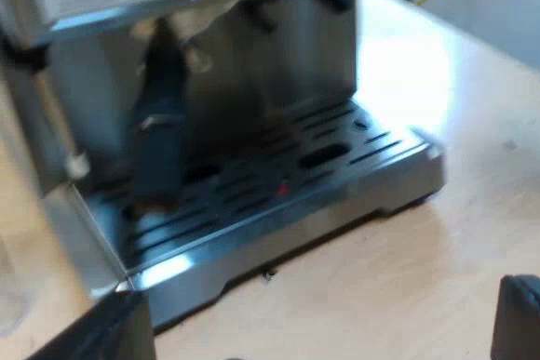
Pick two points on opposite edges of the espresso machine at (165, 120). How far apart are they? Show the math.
Real size ≈ 30.5 cm
Opposite edges: (27, 161), (356, 65)
Size in pixels = √((356 - 27)² + (161 - 65)²) = 343 px
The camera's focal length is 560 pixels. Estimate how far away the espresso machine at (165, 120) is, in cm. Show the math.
Depth = focal length × real size / size in pixels = 560 × 30.5 / 343 = 49.8 cm
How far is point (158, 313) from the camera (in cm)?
38.8
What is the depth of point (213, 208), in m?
0.426
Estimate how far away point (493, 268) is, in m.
0.471
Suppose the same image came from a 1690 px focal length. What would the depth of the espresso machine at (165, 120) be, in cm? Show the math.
Depth = focal length × real size / size in pixels = 1690 × 30.5 / 343 = 150.3 cm
